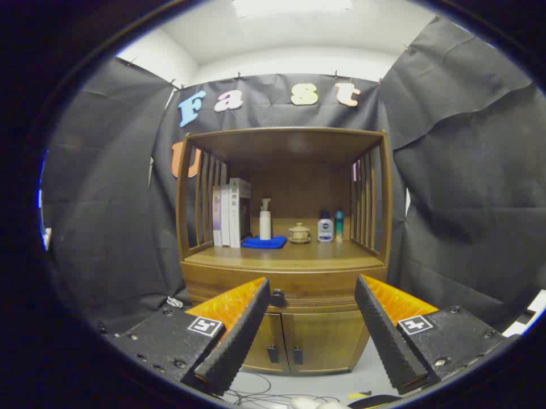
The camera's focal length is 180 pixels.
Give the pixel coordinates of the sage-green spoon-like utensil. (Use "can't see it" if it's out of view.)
can't see it
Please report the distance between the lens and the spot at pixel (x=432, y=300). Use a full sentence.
The distance between the camera and the spot at pixel (x=432, y=300) comes out to 51.7 cm.
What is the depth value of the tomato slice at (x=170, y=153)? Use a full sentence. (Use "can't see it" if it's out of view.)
can't see it
